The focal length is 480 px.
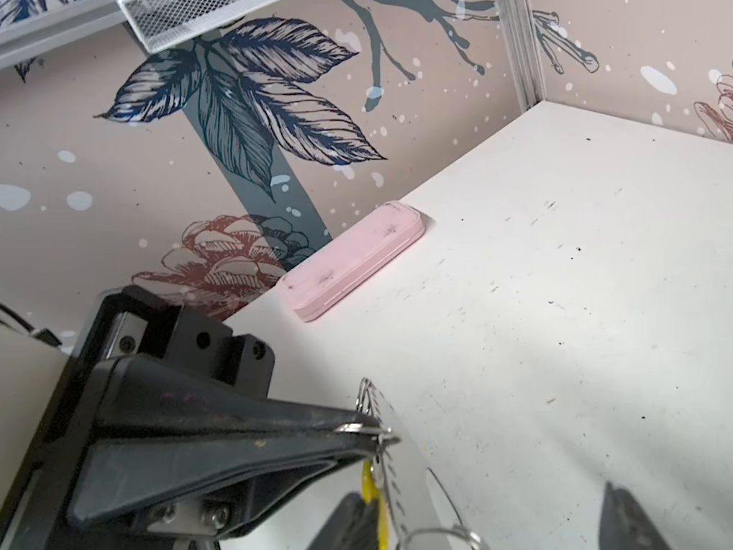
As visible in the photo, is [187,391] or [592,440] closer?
[187,391]

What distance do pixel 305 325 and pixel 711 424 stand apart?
0.47 m

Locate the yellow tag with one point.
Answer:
(371, 483)

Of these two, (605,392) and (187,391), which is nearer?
(187,391)

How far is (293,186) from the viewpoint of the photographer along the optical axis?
787 mm

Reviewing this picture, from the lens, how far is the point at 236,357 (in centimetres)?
22.8

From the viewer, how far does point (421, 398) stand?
1.612 feet

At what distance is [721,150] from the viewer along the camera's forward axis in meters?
0.54

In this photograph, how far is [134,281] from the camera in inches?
29.68

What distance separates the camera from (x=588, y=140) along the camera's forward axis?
677mm

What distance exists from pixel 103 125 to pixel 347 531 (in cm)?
69.1

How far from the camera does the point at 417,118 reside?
0.82 m

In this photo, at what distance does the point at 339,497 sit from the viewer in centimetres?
46.0

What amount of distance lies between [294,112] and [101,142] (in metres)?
0.23

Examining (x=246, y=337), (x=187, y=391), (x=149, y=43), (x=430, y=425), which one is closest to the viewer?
(x=187, y=391)

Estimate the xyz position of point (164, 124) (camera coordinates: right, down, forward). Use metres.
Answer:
(-0.246, -0.184, 0.692)

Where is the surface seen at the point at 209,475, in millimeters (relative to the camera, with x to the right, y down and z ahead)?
(-41, 52, 156)

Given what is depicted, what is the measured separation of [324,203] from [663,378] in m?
0.57
